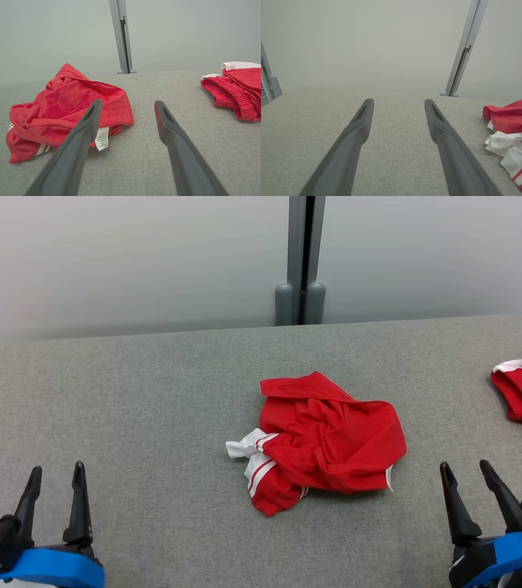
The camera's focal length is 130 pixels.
> Judging from the image, how far is pixel <284, 20> from pixel <451, 49> (cm)? Round it.
79 centimetres.
> Please give distance of pixel <446, 9> from pixel <267, 10>. I need it in cm. Round it.
81 centimetres.
> If I'm looking through this camera, how far away is pixel <451, 49> (cm)? Round it.
61 centimetres.
> Along the viewing direction, how far away is pixel <267, 10> (cm)? Round it.
61 centimetres.
> Where along the depth axis is pixel <312, 124>, counting from the camera (cm)? Round it.
28 centimetres.
